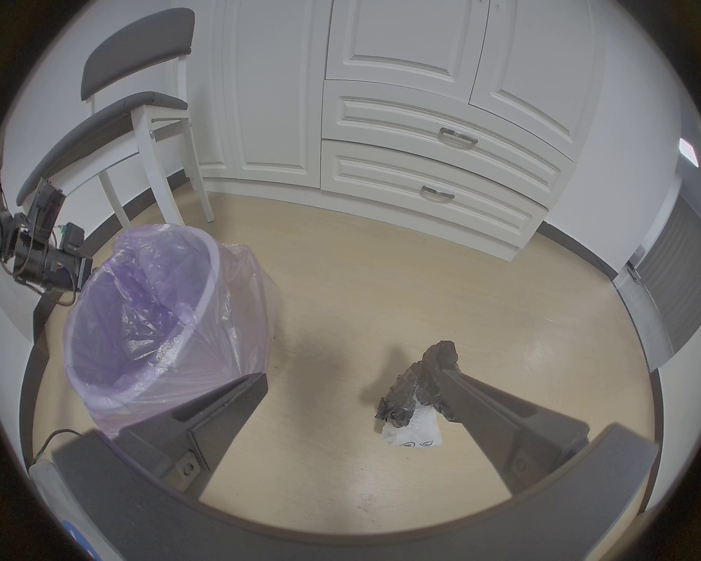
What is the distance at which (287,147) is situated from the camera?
1.825ft

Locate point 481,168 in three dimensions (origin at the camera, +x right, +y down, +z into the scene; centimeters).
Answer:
(38.2, -32.8, 43.6)

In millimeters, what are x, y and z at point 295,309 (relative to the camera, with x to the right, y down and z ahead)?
(-122, 64, 413)

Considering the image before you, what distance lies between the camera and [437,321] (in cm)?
42.5

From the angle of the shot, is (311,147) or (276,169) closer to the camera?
(311,147)

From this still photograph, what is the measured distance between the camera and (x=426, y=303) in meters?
0.458

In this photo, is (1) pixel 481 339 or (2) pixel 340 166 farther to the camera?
(2) pixel 340 166

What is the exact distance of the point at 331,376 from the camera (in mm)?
326

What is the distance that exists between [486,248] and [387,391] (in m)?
0.641

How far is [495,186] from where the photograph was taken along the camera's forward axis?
1.508 feet

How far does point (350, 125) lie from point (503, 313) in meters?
0.711

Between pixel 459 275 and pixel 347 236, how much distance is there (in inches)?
14.84

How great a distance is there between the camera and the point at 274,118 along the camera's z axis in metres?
0.484

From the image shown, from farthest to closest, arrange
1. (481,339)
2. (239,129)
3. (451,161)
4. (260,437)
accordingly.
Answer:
(239,129)
(451,161)
(481,339)
(260,437)

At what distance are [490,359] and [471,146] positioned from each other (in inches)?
22.04

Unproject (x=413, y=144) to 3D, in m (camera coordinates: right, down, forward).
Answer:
(0.180, -0.389, 0.455)

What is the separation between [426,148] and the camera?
1.482 ft

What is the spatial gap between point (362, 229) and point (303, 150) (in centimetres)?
34.2

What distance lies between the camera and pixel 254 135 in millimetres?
537

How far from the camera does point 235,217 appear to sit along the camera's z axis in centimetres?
64.1

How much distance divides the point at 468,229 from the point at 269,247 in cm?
67.8

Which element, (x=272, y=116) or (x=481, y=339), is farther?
(x=272, y=116)

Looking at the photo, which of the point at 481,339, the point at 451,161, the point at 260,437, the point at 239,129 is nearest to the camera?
the point at 260,437
